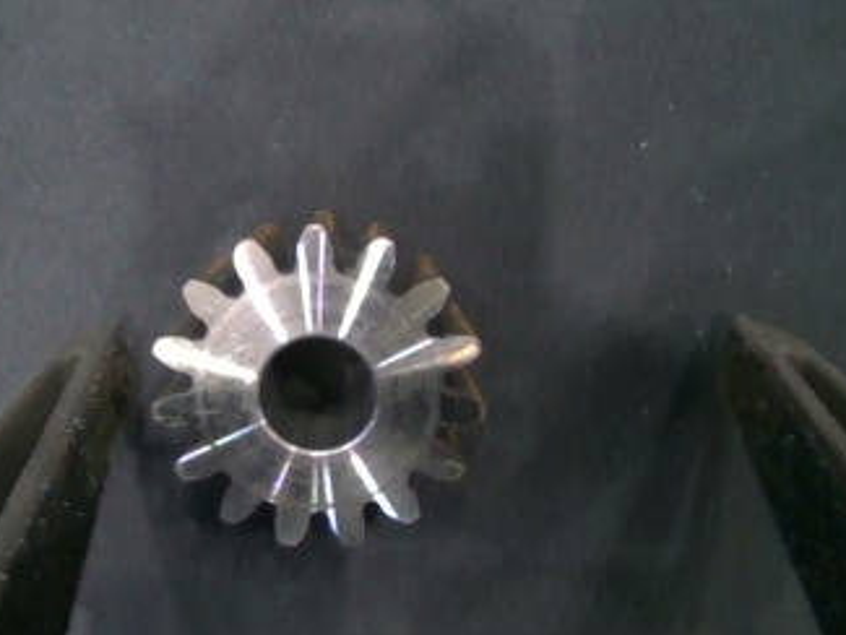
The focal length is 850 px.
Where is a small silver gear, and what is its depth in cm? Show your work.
Location: (316, 365)
Opposite edges: (288, 543), (332, 245)
Apparent span = sqrt((332 - 288)**2 + (543 - 245)**2) = 301 px
Physical span ~ 4.2 cm
Depth = focal length * physical span / apparent span = 850 * 4.2 / 301 = 11.9 cm
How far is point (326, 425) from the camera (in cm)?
12.0
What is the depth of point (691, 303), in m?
0.128
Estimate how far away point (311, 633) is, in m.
0.143
